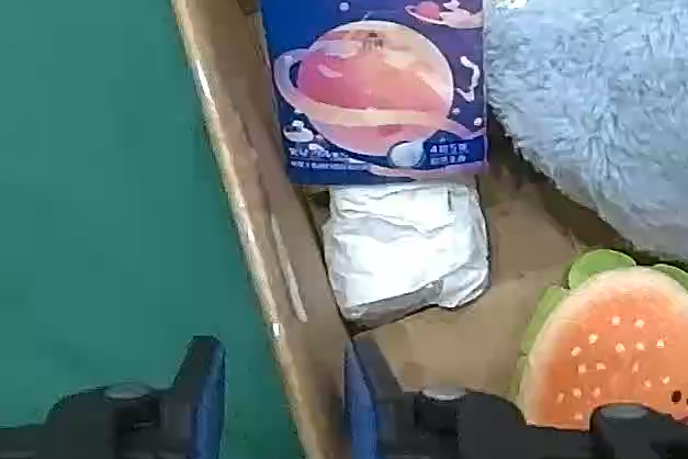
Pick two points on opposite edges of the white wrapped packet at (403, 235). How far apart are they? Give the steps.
Physical size ≈ 3.3 cm
Edge pixels: (398, 185), (412, 312)
Size in pixels = √((412 - 398)² + (312 - 185)²) = 128 px
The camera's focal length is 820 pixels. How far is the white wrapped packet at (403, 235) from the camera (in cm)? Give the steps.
Depth = focal length × physical size / size in pixels = 820 × 3.3 / 128 = 21.1 cm
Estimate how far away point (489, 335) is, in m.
0.21
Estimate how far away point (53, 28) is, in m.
0.30
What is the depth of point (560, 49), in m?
0.17
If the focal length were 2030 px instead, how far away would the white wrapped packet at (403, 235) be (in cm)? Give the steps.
Depth = focal length × physical size / size in pixels = 2030 × 3.3 / 128 = 52.3 cm
